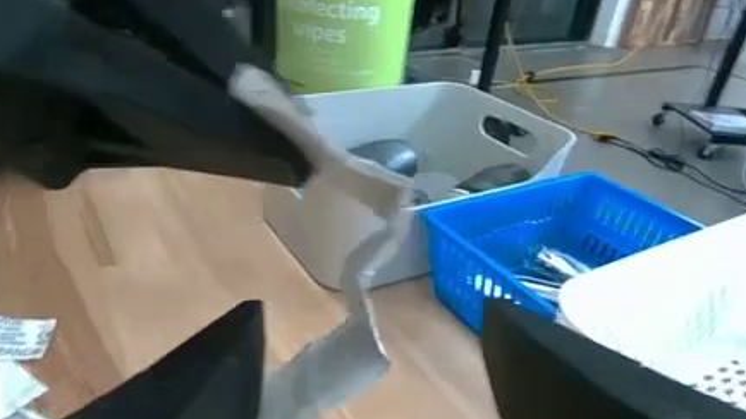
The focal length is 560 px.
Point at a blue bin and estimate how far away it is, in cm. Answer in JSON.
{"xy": [576, 213], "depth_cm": 38.7}
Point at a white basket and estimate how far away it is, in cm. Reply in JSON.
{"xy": [727, 308], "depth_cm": 30.5}
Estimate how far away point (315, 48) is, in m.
0.43
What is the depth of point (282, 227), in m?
0.38
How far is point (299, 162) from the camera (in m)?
0.09
